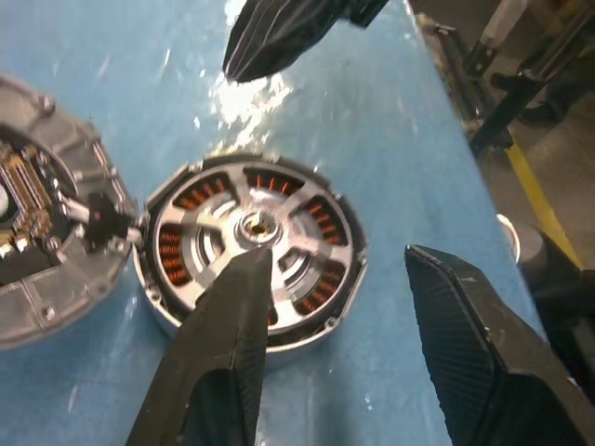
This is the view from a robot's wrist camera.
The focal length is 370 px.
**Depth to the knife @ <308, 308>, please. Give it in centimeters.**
Not visible.

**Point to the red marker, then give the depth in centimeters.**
Not in this picture.

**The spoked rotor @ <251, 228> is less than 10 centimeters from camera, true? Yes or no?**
No.

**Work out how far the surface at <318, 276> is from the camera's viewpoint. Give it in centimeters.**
14.8 centimeters.

